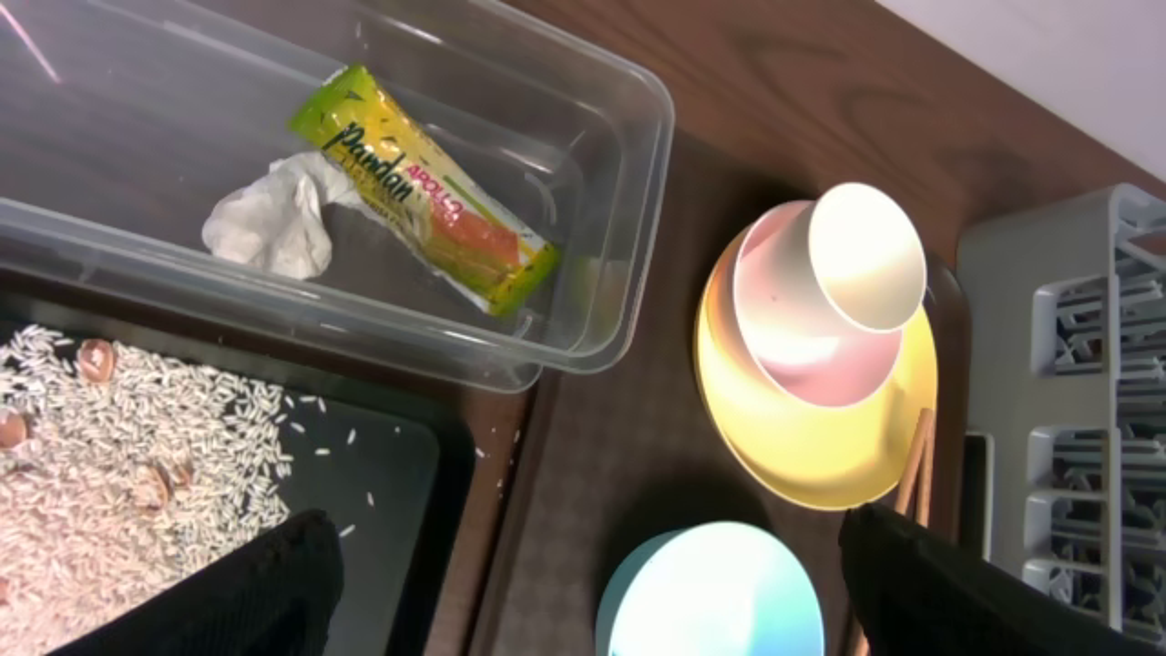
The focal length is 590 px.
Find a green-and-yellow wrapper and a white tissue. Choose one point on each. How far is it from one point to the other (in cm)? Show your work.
Green-and-yellow wrapper: pixel (423, 192), depth ≈ 28.3 cm
White tissue: pixel (274, 215), depth ≈ 25.1 cm
Offset in the image plane ≈ 5.8 cm
Depth offset = 28.3 - 25.1 = 3.2 cm
Total distance = sqrt(offset in the image plane^2 + depth offset^2) = sqrt(5.8^2 + 3.2^2) = 6.6 cm
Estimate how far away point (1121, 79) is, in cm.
48.4
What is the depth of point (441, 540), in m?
0.284
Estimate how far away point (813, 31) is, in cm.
43.3
